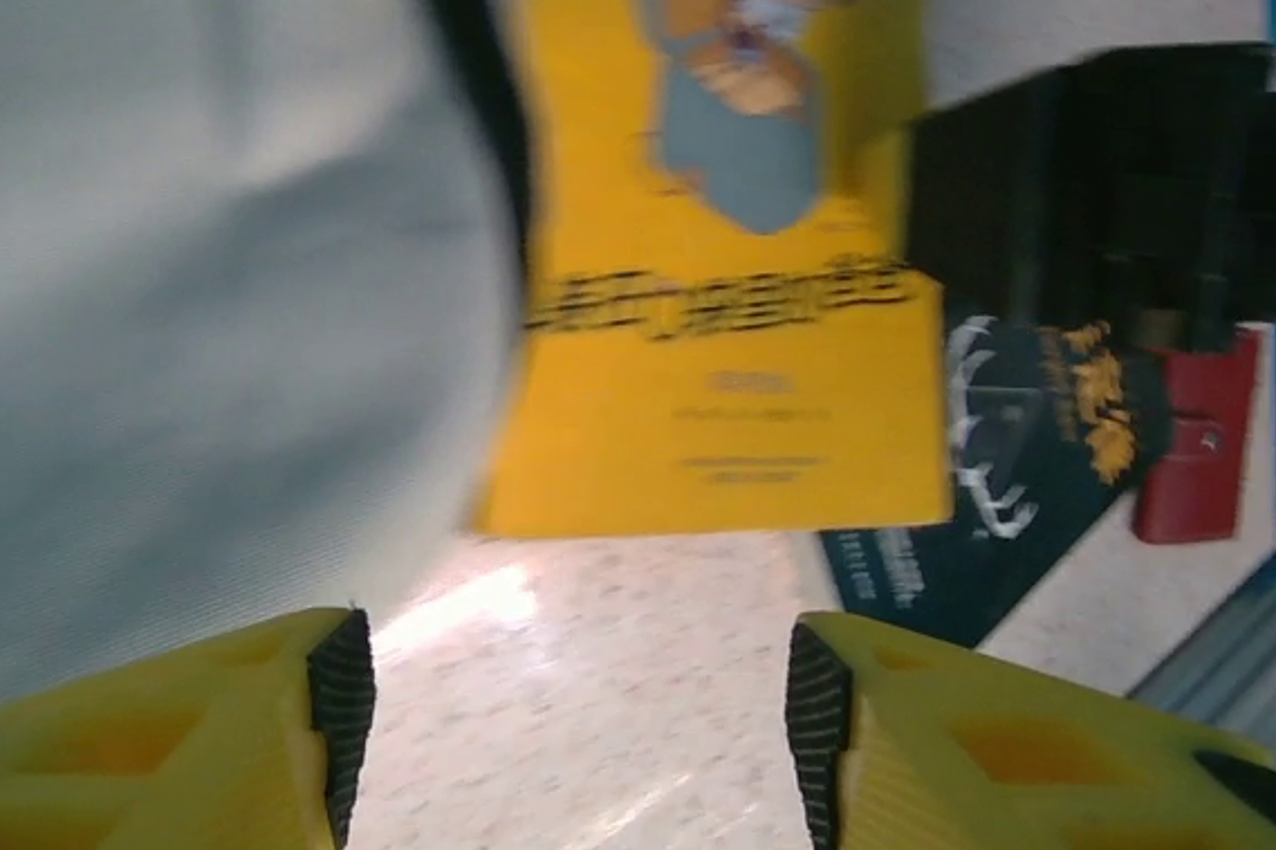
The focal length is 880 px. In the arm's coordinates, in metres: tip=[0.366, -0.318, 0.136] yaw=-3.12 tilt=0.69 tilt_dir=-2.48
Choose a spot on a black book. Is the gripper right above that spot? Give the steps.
Black book: at (1012, 447)
Where the gripper would land: (290, 458)
Gap right in the image: about 0.263 m
Gap up in the image: about -0.028 m
Image right, in the arm's axes = (cos(yaw), sin(yaw)) = (cos(-3.12), sin(-3.12)) = (-1.000, -0.022)
Image up, in the arm's axes = (-sin(yaw), cos(yaw)) = (0.022, -1.000)
Move = gap right * image right + gap up * image up = 0.263 * (-1.000, -0.022) + (-0.028) * (0.022, -1.000) = (-0.264, 0.022) m
Target = tip + move = (0.366, -0.318) + (-0.264, 0.022) = (0.102, -0.296) m
Length of the move = sqrt((-0.264)^2 + 0.022^2) = 0.265 m
Lined up (within 0.02 m)? 0.265 >= 0.02, so no
